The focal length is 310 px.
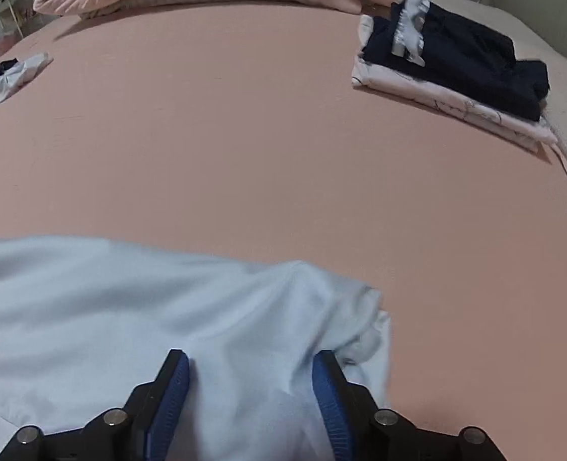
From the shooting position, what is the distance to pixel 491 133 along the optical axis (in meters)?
0.27

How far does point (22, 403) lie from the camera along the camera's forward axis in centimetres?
10.1

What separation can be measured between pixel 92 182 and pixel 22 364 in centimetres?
15.1

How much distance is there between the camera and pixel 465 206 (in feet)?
0.67

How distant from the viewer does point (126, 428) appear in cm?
6.2

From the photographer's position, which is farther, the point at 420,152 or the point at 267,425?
the point at 420,152

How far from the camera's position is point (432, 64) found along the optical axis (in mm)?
254

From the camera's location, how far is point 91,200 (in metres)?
0.20

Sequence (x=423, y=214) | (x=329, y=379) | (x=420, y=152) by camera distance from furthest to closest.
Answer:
1. (x=420, y=152)
2. (x=423, y=214)
3. (x=329, y=379)

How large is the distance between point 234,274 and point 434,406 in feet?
0.40

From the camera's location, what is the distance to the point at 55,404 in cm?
10.5

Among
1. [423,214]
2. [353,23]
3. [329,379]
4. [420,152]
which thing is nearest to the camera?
[329,379]

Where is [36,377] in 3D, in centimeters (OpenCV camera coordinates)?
(-13.1, 7.4, 11.2)

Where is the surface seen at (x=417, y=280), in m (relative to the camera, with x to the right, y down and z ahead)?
(0.079, 0.026, 0.167)

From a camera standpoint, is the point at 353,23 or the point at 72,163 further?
the point at 353,23

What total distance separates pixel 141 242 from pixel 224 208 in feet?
0.19

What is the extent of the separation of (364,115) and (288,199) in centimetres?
12.8

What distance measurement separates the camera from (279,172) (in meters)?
0.21

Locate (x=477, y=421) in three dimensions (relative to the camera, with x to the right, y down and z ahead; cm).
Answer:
(10.8, 9.5, 11.8)

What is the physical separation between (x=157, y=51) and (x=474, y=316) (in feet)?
1.59

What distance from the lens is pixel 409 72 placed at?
0.27 metres

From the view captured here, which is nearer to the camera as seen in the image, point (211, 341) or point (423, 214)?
point (211, 341)

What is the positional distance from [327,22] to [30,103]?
1.641 ft
